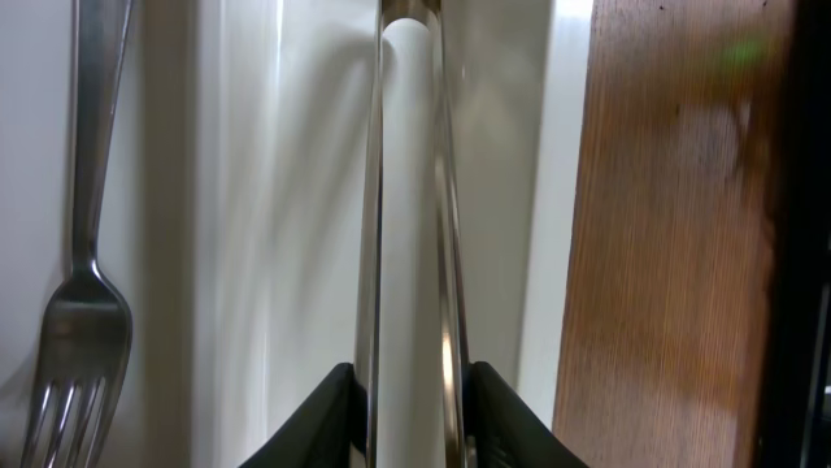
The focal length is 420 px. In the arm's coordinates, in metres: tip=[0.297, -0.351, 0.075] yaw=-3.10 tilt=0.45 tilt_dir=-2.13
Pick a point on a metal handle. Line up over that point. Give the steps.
Metal handle: pixel (99, 37)
Where the gripper would land: (362, 301)
Error right in the picture ~ -0.087 m
Error up in the picture ~ 0.094 m
Picture right, in the arm's axes = (cos(yaw), sin(yaw)) = (cos(-3.10), sin(-3.10)) = (-0.999, -0.042)
Picture up, in the arm's axes = (-sin(yaw), cos(yaw)) = (0.042, -0.999)
Move = error right * picture right + error up * picture up = -0.087 * (-0.999, -0.042) + 0.094 * (0.042, -0.999) = (0.091, -0.090) m
Target = tip + move = (0.297, -0.351) + (0.091, -0.090) = (0.388, -0.441) m
Length of the move = sqrt(0.091**2 + (-0.090)**2) = 0.128 m
Already lined up (within 0.02 m)? 0.128 >= 0.02, so no
